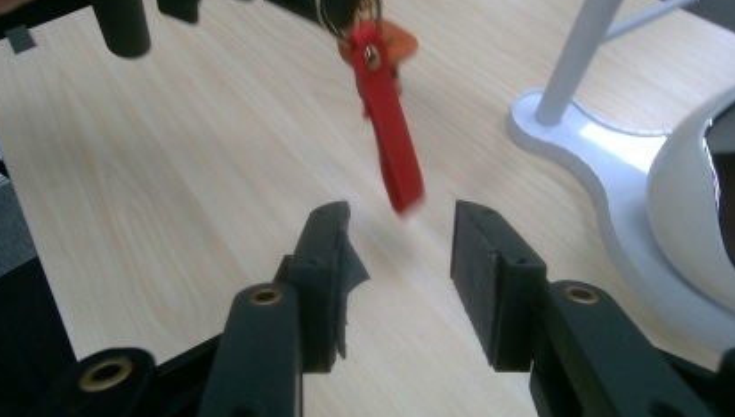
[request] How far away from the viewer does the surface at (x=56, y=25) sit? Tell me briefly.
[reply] From the viewpoint of this photo, the surface at (x=56, y=25) is 41.5cm away.
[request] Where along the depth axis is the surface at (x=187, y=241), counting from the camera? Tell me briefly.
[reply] The depth of the surface at (x=187, y=241) is 27.3cm.
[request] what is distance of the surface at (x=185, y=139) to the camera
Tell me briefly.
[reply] The depth of the surface at (x=185, y=139) is 32.3cm.
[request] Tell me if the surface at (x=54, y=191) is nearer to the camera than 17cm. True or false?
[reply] False.
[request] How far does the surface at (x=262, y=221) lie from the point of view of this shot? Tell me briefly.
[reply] The surface at (x=262, y=221) lies at roughly 27.9cm from the camera.
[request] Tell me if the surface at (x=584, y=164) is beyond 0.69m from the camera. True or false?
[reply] False.
